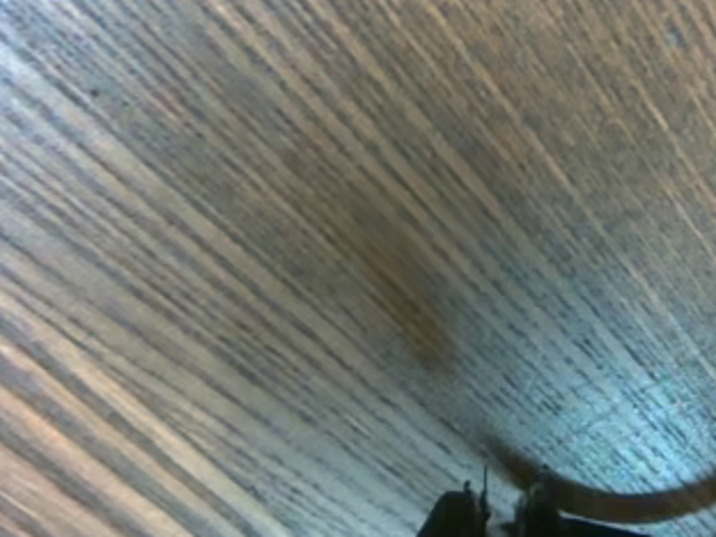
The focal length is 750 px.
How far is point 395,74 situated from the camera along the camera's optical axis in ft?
0.291

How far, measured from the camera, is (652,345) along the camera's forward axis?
0.351 feet

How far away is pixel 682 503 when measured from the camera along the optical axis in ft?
0.397

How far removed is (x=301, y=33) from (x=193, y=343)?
0.137 feet

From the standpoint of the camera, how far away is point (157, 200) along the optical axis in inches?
3.68

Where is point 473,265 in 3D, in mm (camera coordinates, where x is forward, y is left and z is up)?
(100, -16, 0)

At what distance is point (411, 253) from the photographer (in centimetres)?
9.8

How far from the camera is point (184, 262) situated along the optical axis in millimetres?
97

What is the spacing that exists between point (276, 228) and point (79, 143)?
23mm

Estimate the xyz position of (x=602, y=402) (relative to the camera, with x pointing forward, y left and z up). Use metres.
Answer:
(0.110, -0.038, -0.021)

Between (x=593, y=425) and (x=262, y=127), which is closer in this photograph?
(x=262, y=127)

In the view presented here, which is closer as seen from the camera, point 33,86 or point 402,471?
point 33,86

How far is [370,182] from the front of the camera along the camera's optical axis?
9.4cm

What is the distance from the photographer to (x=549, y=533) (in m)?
0.080

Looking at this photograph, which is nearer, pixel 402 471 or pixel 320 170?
pixel 320 170

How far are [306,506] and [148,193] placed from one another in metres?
0.052

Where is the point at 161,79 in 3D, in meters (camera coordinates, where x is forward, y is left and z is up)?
(0.088, 0.021, 0.021)

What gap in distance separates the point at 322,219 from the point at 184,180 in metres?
0.016

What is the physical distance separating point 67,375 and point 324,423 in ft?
0.109

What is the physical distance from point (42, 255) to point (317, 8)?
43 millimetres

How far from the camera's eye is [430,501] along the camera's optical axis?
11.6 cm
